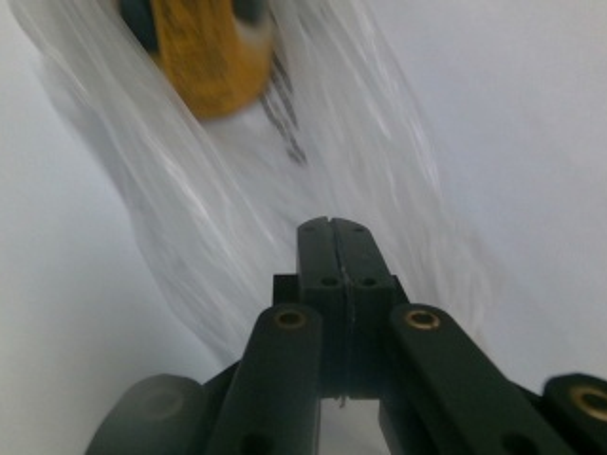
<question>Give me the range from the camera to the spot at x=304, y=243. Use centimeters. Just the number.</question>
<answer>9.9</answer>
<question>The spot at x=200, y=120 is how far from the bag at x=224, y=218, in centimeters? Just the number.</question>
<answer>4.5</answer>
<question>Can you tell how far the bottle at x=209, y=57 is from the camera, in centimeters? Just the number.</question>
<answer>15.1</answer>
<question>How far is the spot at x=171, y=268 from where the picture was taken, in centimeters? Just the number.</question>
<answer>14.1</answer>
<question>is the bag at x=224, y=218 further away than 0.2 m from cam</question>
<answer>no</answer>
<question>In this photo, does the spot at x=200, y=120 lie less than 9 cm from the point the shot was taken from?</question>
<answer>no</answer>
